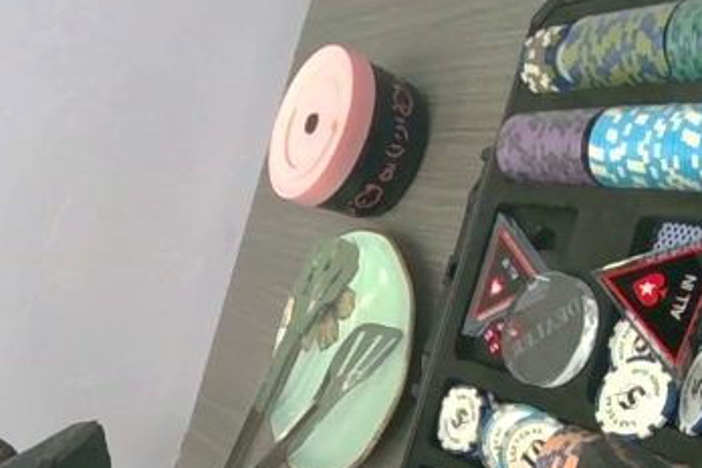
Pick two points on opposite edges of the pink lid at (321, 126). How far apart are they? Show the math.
Physical size ≈ 11.6 cm
Edges: (292, 199), (351, 53)
Size in the image = sqrt((351 - 292)^2 + (199 - 53)^2) = 157 px
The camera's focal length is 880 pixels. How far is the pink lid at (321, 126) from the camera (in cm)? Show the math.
Distance = focal length * physical size / size in the image = 880 * 11.6 / 157 = 65.0 cm
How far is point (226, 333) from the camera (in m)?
0.912
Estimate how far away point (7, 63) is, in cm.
85.4
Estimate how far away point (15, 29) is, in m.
0.851
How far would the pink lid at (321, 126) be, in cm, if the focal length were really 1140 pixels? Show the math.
Distance = focal length * physical size / size in the image = 1140 * 11.6 / 157 = 84.2 cm
